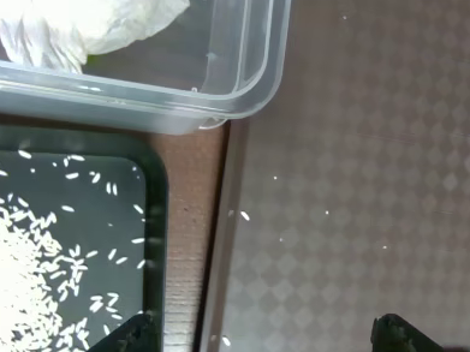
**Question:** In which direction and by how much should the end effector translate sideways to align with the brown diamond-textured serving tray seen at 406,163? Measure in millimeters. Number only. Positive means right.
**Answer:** 104

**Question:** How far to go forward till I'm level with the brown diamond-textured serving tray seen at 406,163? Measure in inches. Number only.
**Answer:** 7.7

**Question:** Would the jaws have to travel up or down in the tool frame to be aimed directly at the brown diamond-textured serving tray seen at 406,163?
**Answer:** down

